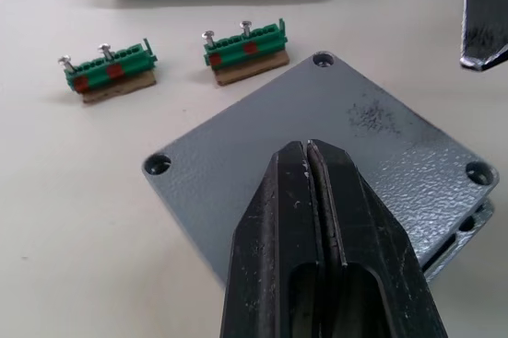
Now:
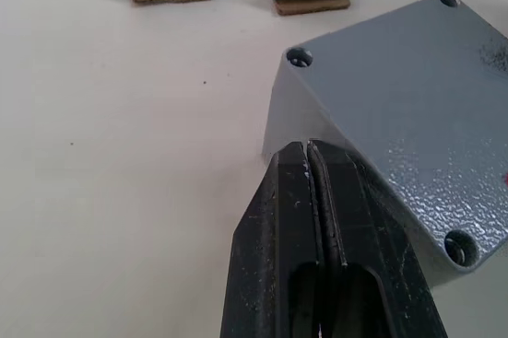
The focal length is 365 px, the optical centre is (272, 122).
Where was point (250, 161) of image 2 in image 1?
[187, 246]
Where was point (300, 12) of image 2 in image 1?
[239, 79]
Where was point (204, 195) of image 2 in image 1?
[142, 290]
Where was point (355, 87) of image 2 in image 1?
[224, 185]
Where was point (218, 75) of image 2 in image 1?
hidden
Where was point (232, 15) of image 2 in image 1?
[175, 95]
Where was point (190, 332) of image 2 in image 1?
out of view
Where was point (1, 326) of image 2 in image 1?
out of view
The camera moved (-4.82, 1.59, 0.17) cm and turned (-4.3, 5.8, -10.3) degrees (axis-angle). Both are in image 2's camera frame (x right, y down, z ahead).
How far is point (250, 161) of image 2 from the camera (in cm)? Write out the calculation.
Match in image 1: (187, 246)
Lens distortion: small
Without the rotation = (187, 246) rotated by (4.3, -5.8, 10.3) degrees = (131, 199)
Shift in x = 131 - 250 = -119 px
Pixels from centre = 131 - 272 = -141 px
Depth = (focal length * move right - pixels from centre * move ahead) / shift = (365 * (-4.82) - (-141) * 0.17) / (-119) = (-1759.3 - (-23.97)) / (-119) = -1735.33 / (-119) = 14.6 cm
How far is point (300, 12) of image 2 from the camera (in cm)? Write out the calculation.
Match in image 1: (239, 79)
Lens distortion: small
Without the rotation = (239, 79) rotated by (4.3, -5.8, 10.3) degrees = (212, 42)
Shift in x = 212 - 300 = -88 px
Pixels from centre = 212 - 272 = -60 px
Depth = (focal length * move right - pixels from centre * move ahead) / shift = (365 * (-4.82) - (-60) * 0.17) / (-88) = (-1759.3 - (-10.2)) / (-88) = -1749.1 / (-88) = 19.9 cm
